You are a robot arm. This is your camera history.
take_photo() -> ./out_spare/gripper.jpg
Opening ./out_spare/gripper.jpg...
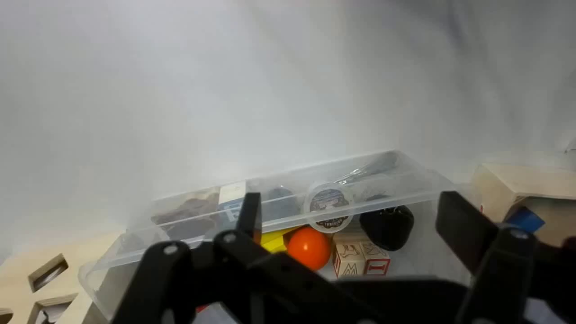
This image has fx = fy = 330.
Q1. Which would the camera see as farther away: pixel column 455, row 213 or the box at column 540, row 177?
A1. The box at column 540, row 177.

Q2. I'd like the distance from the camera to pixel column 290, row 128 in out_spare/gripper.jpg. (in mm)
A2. Roughly 342 millimetres.

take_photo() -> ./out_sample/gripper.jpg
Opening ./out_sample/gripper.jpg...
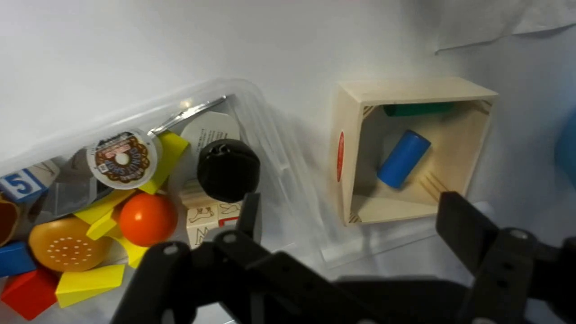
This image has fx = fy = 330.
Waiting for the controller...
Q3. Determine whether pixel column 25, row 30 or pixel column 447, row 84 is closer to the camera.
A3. Pixel column 25, row 30.

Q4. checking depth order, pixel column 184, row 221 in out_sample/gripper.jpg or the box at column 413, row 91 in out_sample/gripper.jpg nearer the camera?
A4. The box at column 413, row 91 in out_sample/gripper.jpg.

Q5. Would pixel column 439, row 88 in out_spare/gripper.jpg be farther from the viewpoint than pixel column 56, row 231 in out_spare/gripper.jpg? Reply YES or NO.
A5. NO.

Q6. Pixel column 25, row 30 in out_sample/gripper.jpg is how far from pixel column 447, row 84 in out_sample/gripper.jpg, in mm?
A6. Roughly 359 millimetres.

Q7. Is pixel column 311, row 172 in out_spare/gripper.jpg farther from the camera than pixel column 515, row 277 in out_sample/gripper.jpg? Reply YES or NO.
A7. YES.

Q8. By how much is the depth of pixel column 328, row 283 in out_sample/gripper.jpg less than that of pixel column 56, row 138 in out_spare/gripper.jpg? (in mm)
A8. 239 millimetres.

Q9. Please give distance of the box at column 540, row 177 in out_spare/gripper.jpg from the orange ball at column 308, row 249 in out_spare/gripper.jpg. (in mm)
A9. Roughly 270 millimetres.

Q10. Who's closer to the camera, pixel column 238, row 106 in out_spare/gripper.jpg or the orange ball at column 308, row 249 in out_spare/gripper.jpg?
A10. Pixel column 238, row 106 in out_spare/gripper.jpg.

